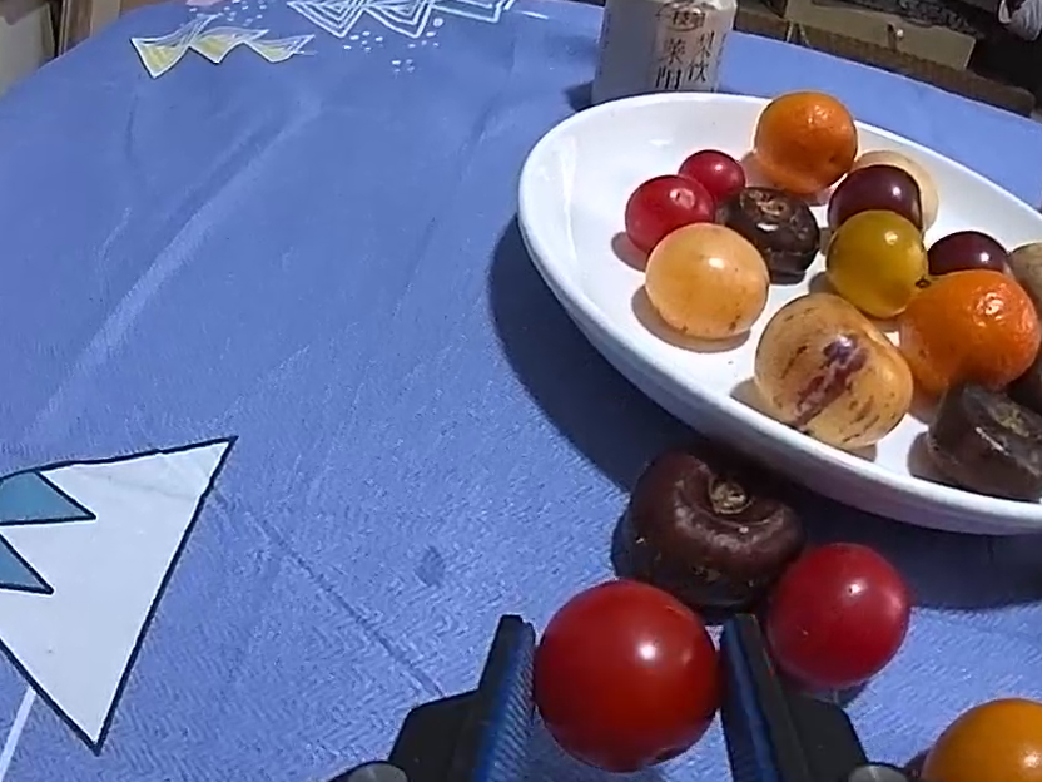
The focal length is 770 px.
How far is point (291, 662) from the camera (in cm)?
15.3
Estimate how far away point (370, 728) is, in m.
0.146
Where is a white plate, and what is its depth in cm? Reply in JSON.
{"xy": [582, 171], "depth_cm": 27.2}
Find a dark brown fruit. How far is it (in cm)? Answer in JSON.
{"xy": [993, 448], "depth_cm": 19.1}
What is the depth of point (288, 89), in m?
0.356
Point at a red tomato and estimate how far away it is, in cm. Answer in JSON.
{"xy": [624, 663], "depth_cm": 11.2}
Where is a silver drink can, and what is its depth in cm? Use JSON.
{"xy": [673, 6], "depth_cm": 31.9}
